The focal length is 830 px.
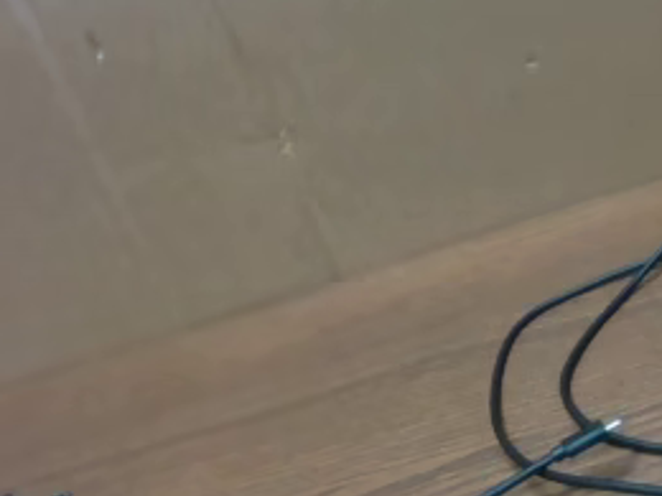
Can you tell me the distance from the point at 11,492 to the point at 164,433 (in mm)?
106

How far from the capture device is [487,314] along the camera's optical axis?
51.6 cm

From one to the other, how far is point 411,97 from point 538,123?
95mm

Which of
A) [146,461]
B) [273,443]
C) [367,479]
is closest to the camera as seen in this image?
[367,479]

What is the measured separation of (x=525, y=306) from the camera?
0.505 metres

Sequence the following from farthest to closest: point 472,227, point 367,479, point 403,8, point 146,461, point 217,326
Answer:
point 217,326, point 472,227, point 403,8, point 146,461, point 367,479

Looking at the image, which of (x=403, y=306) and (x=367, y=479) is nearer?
(x=367, y=479)

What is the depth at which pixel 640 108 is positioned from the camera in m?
0.571

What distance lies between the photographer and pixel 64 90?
2.123 feet

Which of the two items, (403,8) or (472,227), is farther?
(472,227)

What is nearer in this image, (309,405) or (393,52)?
(309,405)

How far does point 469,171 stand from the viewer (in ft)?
2.019

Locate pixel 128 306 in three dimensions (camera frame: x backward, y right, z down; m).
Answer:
(-0.717, -0.161, 0.048)

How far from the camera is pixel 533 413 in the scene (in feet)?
1.337

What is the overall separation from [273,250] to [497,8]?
0.256 m

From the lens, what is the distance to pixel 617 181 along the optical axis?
0.596 metres

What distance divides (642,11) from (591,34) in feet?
0.124

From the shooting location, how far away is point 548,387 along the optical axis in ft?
1.375

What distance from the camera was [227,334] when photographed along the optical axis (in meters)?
0.660

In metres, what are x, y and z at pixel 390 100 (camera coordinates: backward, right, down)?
(-0.603, 0.045, -0.107)

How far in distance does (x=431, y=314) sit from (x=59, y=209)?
0.318 meters

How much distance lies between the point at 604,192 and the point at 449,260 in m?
0.129

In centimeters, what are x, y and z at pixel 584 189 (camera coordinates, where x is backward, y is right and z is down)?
(-60.4, 19.2, -4.4)
